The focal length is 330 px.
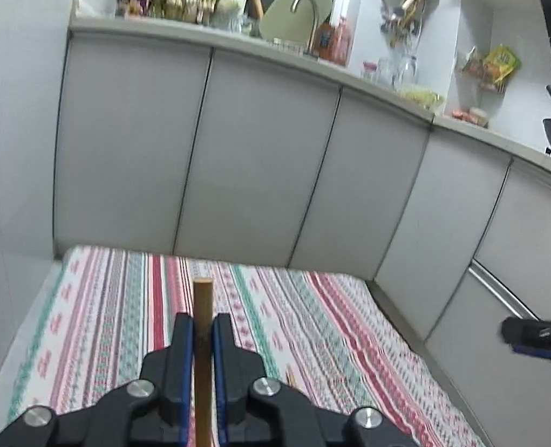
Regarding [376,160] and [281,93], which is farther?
[376,160]

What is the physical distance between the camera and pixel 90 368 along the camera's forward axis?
12.06 inches

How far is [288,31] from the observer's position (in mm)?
1269

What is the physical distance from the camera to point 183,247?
1.020 m

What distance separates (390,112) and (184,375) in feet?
3.834

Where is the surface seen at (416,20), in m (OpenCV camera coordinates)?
(0.810, -1.064, 1.417)

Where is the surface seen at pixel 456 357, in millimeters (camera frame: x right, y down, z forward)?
(596, 397, 881)

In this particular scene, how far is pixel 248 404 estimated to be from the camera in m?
0.077

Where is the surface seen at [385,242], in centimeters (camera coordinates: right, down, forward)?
(44.8, 7.0, 130.0)

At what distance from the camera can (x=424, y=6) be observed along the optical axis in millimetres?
1378

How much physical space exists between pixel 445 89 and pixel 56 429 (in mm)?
1678

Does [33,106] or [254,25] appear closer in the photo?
[33,106]

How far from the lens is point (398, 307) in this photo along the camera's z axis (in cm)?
119.6

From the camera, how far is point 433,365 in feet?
3.141

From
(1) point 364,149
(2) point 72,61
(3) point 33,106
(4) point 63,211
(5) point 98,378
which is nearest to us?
(5) point 98,378

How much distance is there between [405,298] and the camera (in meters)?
1.174

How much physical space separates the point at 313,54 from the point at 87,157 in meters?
1.052

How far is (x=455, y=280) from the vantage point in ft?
3.150

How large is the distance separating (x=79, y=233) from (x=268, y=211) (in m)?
0.598

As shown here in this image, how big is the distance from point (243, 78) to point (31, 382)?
0.868m

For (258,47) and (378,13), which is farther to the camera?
(378,13)

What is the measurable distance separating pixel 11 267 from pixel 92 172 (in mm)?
375

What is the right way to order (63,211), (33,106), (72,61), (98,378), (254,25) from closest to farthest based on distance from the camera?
(98,378)
(33,106)
(72,61)
(63,211)
(254,25)
